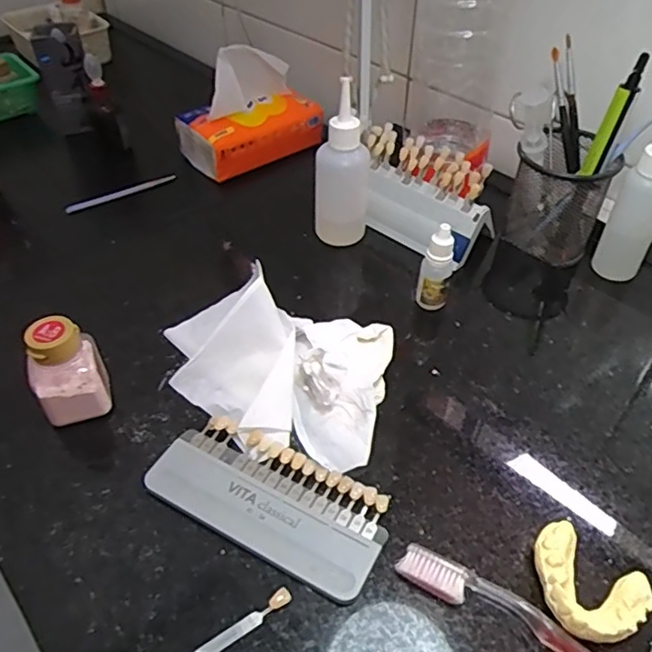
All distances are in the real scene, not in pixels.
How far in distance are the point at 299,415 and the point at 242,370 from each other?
57 millimetres

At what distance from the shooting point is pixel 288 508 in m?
0.347

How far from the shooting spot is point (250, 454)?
37.5 centimetres

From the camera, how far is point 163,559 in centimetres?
33.1

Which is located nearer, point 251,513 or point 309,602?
point 309,602

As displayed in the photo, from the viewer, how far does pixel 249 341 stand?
0.421 m

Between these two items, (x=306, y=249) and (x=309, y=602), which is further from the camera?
(x=306, y=249)

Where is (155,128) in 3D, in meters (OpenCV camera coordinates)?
(-0.250, -0.288, 0.842)

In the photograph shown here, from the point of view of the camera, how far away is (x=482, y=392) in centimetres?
42.0

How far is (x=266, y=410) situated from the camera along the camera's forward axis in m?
0.388

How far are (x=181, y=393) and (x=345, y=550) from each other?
16.7 centimetres

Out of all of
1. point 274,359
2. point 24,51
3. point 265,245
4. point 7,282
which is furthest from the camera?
point 24,51

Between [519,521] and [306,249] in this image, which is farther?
[306,249]

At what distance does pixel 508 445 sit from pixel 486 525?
0.210 feet

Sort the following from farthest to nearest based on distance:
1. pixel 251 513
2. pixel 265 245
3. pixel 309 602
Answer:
1. pixel 265 245
2. pixel 251 513
3. pixel 309 602

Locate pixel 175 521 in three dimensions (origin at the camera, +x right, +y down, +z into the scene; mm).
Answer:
(-91, 118, 346)

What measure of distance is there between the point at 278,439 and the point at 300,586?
95 millimetres

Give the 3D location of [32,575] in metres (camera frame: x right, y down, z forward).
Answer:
(-0.165, 0.140, 0.324)

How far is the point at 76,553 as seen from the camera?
0.333 meters

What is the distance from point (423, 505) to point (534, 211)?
12.81 inches

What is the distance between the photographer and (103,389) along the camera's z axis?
394mm

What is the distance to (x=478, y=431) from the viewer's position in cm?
39.5

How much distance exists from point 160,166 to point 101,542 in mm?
671
